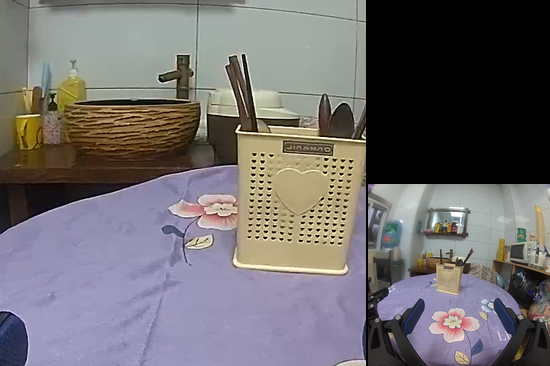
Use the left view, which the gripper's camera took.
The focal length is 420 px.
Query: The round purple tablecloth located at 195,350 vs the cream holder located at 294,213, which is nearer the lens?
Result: The round purple tablecloth, it seems.
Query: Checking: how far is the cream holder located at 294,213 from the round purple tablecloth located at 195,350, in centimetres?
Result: Best guess: 19.1 centimetres.
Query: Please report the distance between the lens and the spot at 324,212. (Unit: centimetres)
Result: Around 42.7 centimetres.
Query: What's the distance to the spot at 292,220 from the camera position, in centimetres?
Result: Looks like 43.8 centimetres.
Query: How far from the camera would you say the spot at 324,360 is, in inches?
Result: About 11.6 inches from the camera.
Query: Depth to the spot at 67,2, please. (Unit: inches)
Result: Approximately 51.8 inches.
